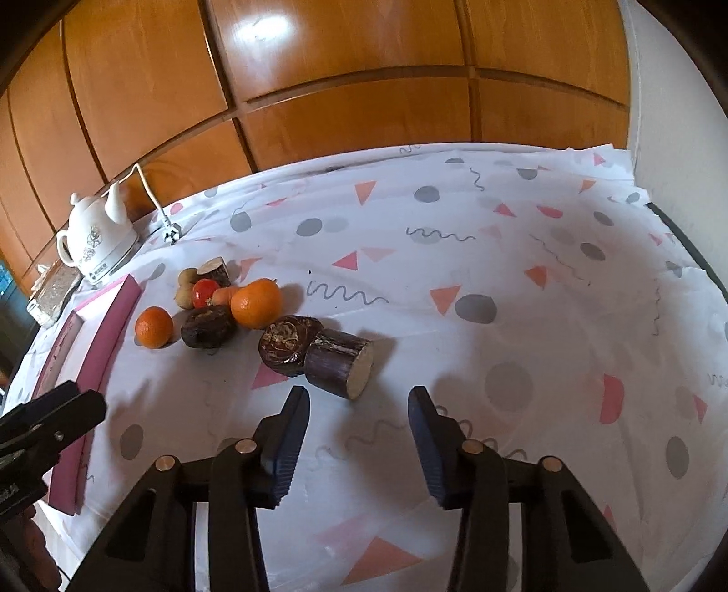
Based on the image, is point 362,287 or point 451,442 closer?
point 451,442

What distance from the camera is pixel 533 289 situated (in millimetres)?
185

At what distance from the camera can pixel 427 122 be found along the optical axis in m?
0.356

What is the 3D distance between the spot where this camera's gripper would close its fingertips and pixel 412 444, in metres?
0.039

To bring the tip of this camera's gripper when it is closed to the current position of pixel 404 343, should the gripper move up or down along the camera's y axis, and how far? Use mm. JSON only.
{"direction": "up", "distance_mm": 20}

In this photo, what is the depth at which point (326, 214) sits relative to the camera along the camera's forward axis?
30.8 cm

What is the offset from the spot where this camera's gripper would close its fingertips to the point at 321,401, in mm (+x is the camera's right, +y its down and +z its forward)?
(-22, 12, 28)

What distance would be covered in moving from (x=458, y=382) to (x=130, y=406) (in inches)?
9.95

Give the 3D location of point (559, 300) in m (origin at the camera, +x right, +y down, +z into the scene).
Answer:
(0.152, -0.013, 0.172)

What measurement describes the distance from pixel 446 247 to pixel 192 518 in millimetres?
254

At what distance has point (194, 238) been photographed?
1.091ft

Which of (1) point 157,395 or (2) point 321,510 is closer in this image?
(2) point 321,510

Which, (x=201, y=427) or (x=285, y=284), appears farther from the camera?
(x=285, y=284)

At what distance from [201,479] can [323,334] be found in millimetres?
100

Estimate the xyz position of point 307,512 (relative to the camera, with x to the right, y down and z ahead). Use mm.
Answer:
(-25, 96, 113)

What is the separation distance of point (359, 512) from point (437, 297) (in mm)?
151

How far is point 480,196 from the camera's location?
0.919ft

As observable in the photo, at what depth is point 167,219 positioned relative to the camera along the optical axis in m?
0.349

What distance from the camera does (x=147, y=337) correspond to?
0.635ft

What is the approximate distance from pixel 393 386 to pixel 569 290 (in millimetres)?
162

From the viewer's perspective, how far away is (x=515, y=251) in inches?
8.62

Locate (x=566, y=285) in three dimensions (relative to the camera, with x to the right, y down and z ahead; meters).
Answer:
(0.169, -0.026, 0.180)

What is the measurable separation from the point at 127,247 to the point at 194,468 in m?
0.544

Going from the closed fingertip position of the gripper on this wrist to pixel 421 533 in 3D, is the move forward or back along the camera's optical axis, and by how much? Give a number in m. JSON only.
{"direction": "back", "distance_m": 0.032}

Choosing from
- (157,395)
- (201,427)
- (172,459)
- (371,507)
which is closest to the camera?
(172,459)

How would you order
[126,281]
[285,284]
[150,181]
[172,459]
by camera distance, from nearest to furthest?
[172,459] → [285,284] → [126,281] → [150,181]

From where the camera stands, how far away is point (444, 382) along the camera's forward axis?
15.3cm
